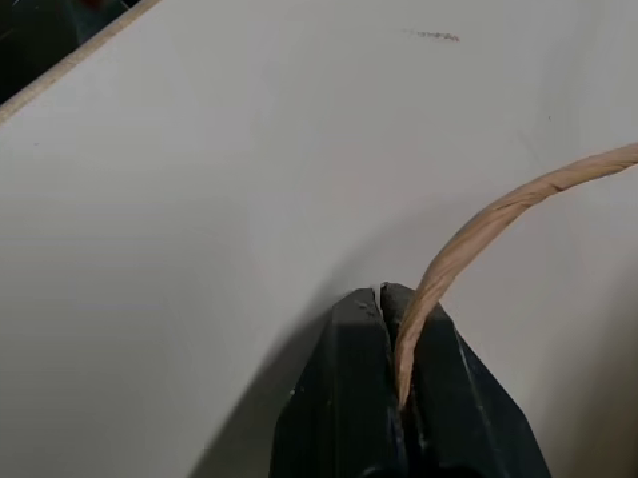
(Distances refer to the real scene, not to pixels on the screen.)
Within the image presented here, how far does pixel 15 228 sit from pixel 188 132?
0.104 ft

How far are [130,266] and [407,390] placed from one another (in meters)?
0.047

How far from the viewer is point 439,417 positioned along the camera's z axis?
0.061 metres

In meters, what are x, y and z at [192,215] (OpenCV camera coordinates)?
(-0.021, -0.004, 0.090)

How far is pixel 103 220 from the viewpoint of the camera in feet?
0.272

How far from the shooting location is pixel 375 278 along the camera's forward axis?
107 mm

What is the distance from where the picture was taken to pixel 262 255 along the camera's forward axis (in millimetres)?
95

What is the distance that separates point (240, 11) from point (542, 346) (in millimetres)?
94

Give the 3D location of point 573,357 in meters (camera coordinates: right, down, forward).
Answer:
(0.059, 0.027, 0.119)

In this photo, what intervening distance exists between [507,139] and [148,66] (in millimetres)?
89

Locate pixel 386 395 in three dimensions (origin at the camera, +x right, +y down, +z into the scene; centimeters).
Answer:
(0.8, 1.9, 6.4)

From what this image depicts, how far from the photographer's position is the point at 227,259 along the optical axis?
91mm

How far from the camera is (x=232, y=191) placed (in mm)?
95

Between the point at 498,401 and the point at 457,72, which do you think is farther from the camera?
the point at 457,72

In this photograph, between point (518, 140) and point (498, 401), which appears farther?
point (518, 140)

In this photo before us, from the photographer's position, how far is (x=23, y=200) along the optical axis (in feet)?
0.257

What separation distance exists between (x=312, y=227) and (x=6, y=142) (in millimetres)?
53

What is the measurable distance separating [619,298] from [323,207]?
0.269 ft

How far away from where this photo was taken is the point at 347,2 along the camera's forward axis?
0.387ft

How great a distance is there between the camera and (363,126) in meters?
0.114

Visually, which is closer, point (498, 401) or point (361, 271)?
point (498, 401)
